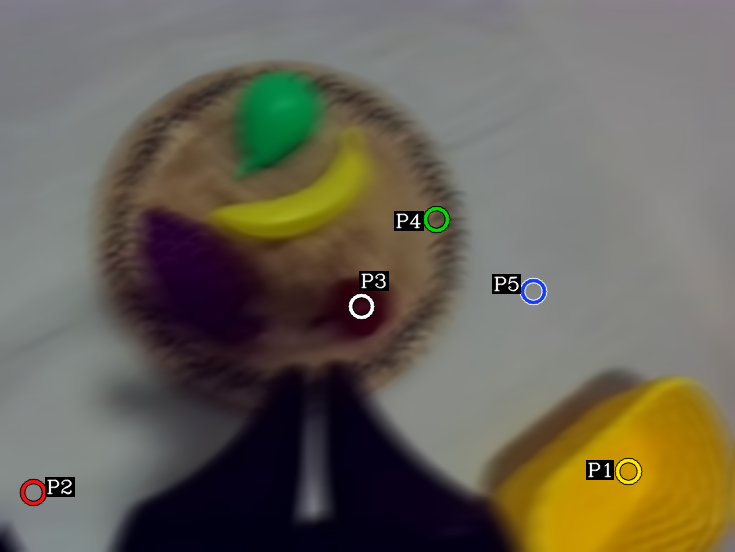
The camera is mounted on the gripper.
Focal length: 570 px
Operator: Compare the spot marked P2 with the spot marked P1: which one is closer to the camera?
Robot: The spot marked P2.
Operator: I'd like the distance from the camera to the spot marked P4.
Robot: 49.7 cm.
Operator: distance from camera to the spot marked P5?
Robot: 51.9 cm.
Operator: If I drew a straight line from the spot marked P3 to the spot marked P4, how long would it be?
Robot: 11.9 cm.
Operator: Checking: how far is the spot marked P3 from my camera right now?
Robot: 42.7 cm.
